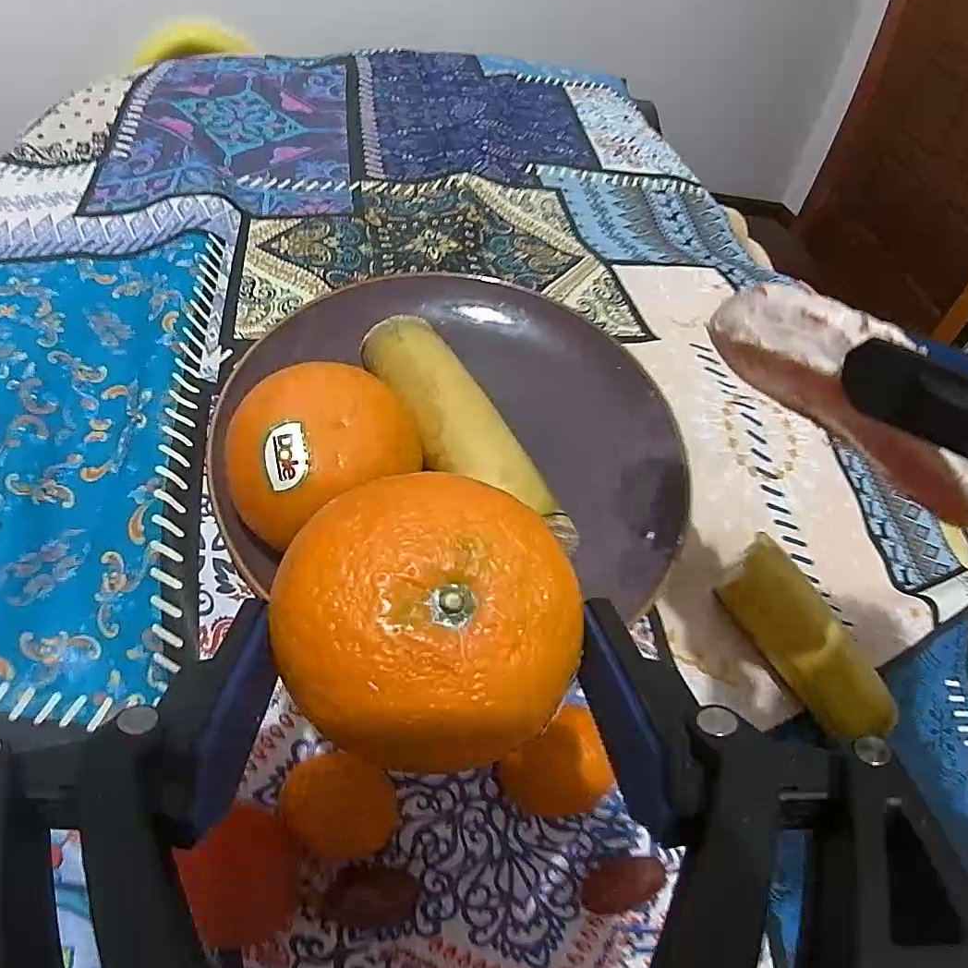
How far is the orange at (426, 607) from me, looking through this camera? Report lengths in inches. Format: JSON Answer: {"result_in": 3.6}
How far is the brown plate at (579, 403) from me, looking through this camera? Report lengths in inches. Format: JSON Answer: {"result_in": 9.9}
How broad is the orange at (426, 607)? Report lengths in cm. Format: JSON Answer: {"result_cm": 5.7}
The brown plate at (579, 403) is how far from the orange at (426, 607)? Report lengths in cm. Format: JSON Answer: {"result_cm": 18.1}
